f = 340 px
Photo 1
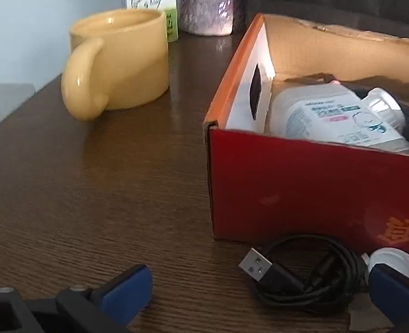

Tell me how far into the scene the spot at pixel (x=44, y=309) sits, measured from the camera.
8.6 cm
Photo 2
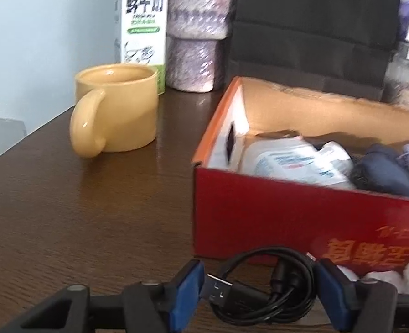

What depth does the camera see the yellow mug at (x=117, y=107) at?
33.3 cm
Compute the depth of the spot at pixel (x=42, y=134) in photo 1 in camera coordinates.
28.5 cm
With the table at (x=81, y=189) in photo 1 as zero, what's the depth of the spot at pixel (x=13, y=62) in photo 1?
53.6 cm
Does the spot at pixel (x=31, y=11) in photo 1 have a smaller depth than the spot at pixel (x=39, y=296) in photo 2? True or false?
false
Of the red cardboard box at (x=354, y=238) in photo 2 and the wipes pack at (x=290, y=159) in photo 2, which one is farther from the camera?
the wipes pack
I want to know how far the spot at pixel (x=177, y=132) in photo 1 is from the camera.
27.3 cm
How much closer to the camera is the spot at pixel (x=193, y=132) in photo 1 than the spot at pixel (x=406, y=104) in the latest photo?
20.2 cm
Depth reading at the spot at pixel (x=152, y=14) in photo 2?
48.0 cm
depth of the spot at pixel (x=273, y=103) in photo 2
39.2 cm
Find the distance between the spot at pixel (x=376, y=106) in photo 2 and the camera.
36.6 cm
